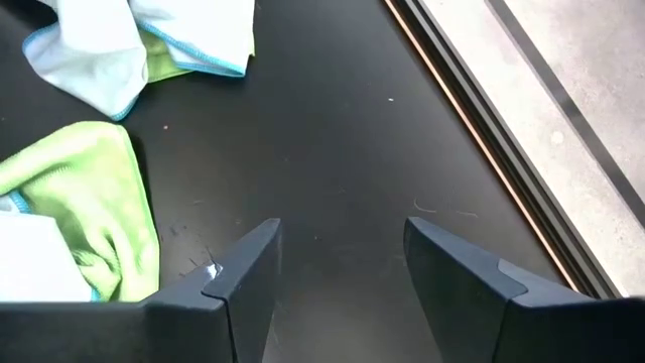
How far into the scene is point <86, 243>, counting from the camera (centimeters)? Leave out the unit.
24.0
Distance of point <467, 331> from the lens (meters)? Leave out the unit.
0.072
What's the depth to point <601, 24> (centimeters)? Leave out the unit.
151.4
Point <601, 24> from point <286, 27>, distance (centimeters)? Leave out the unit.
187.8
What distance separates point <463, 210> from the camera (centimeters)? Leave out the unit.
30.7
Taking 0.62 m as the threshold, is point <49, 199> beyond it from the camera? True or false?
false
